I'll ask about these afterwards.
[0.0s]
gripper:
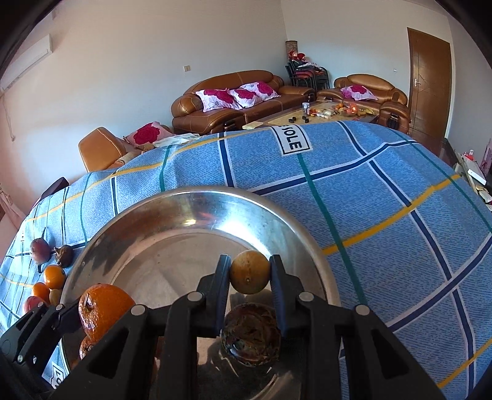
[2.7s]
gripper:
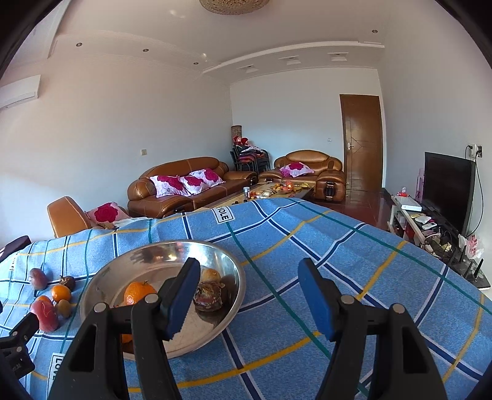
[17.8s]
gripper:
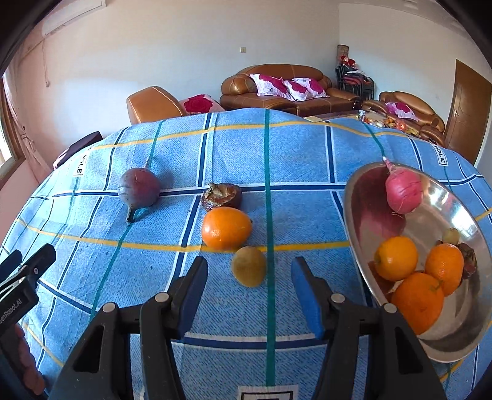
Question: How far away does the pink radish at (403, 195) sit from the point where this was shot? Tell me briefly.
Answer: Maybe 148 millimetres.

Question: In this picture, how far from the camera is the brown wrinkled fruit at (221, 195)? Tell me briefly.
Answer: About 181 millimetres from the camera.

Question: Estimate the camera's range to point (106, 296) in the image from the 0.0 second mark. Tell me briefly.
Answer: 85 millimetres from the camera.

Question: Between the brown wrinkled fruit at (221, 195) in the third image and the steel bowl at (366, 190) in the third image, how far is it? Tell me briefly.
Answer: 149 millimetres

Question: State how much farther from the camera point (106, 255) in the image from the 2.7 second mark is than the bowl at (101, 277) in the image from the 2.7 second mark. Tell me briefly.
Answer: About 71 millimetres.

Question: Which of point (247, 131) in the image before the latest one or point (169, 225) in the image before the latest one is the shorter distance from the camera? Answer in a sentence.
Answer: Point (169, 225) in the image before the latest one is nearer.

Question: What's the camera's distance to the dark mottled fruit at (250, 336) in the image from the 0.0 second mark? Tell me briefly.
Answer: Estimated at 90 millimetres.

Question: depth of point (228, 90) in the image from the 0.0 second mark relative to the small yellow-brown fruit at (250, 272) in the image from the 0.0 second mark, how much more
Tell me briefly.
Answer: 1964 millimetres more distance.

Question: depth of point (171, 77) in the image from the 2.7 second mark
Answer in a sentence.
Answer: The camera is 2622 millimetres from point (171, 77) in the image from the 2.7 second mark.

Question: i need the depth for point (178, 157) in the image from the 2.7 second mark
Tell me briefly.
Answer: Close to 3087 millimetres.

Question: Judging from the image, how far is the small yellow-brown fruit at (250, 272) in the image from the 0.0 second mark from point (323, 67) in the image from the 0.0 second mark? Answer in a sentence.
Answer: It comes to 4246 millimetres.

